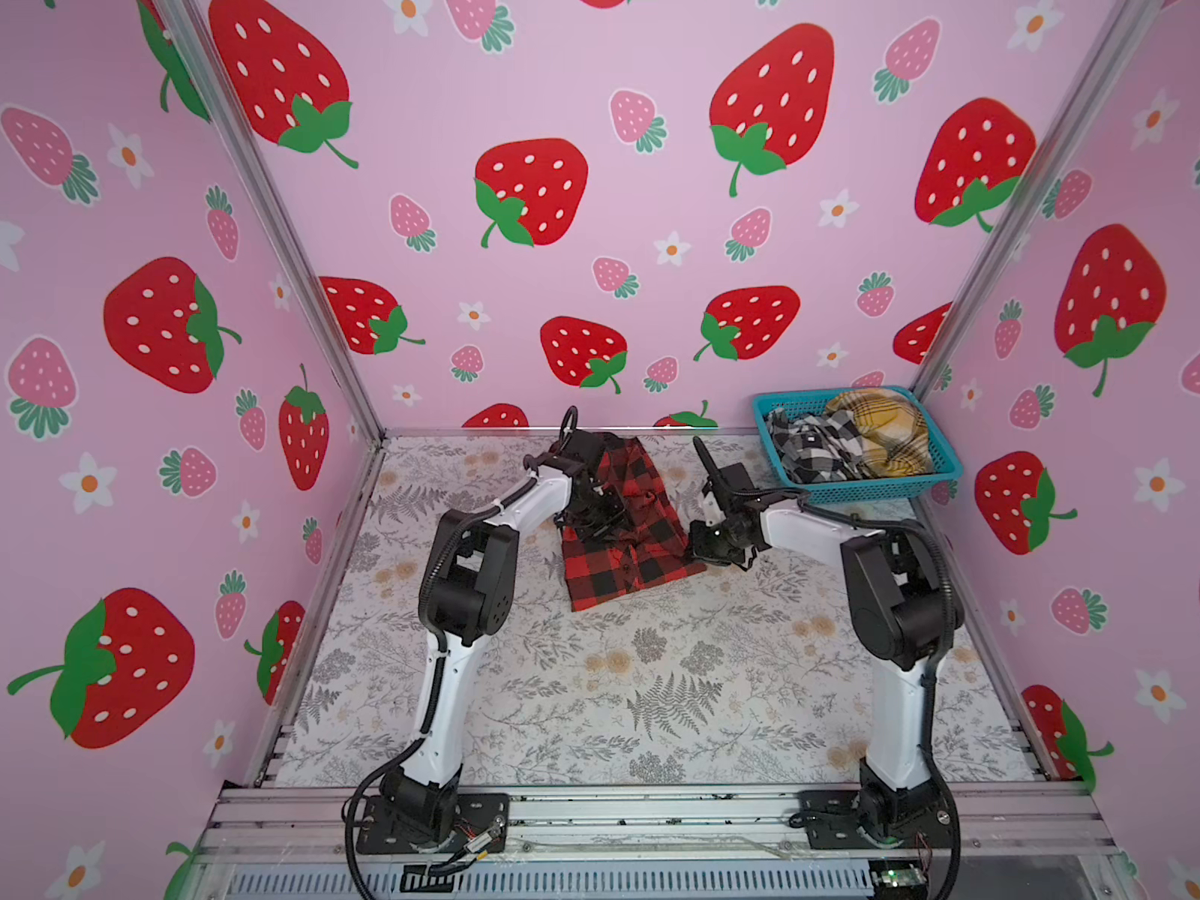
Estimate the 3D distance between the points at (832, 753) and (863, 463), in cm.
55.6
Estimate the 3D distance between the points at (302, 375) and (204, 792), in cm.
67.0
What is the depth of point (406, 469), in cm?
116.7
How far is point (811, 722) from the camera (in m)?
0.842
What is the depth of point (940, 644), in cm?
56.6
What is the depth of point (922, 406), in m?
1.146
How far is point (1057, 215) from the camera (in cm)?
83.2
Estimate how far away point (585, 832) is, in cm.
74.5
